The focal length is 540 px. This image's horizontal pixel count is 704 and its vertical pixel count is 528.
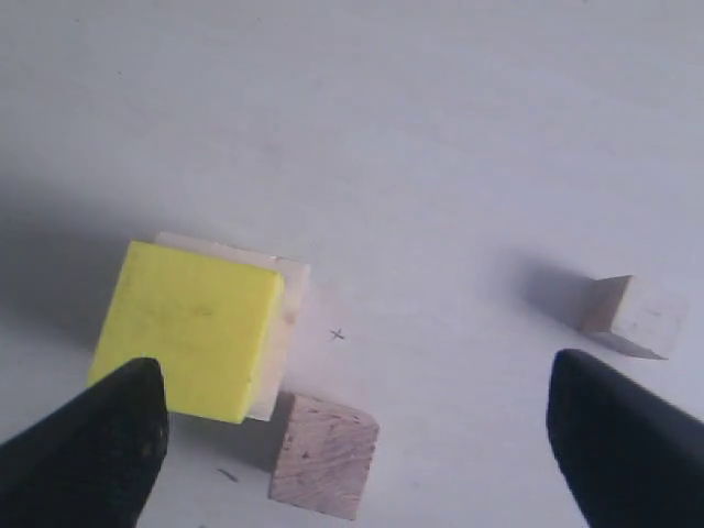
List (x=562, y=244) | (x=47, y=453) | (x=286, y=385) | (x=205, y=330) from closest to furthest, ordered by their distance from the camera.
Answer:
(x=47, y=453) < (x=205, y=330) < (x=286, y=385) < (x=562, y=244)

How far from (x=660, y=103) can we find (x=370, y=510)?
34.5 cm

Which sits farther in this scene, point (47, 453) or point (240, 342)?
point (240, 342)

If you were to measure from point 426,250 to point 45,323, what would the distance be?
0.24 meters

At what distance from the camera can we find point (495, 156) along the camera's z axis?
1.245 feet

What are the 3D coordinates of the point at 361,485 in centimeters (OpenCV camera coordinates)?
(0.6, 13.0, 29.1)

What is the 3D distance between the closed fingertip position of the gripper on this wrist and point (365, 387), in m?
0.23

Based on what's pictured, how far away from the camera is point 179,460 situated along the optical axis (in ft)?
1.09

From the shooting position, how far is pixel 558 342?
362 millimetres

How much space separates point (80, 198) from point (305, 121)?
15.4 cm

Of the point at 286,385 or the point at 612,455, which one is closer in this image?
the point at 612,455

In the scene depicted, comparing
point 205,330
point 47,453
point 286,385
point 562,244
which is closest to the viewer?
point 47,453

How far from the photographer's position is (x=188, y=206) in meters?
0.36

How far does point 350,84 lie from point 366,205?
0.284 ft

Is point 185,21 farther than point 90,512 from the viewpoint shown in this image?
Yes

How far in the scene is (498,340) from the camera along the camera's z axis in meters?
0.36

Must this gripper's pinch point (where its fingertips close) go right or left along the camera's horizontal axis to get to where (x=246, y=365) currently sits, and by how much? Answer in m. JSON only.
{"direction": "left", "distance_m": 0.041}

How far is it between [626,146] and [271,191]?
253 millimetres

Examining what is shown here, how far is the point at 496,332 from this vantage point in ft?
1.18

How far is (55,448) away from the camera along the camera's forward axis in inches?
3.20

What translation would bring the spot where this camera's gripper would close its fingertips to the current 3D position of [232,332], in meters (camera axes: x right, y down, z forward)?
(-0.047, 0.001, 0.090)

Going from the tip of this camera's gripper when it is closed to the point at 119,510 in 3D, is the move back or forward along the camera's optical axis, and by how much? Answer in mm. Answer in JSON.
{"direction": "back", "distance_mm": 21}

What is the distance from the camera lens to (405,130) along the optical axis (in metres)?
0.38

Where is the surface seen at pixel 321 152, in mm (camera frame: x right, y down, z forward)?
(-20, -62, 369)

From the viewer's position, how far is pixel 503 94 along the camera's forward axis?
38.8cm

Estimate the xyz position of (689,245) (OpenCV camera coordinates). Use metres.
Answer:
(0.235, 0.002, 0.380)

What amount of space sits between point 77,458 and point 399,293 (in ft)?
0.93
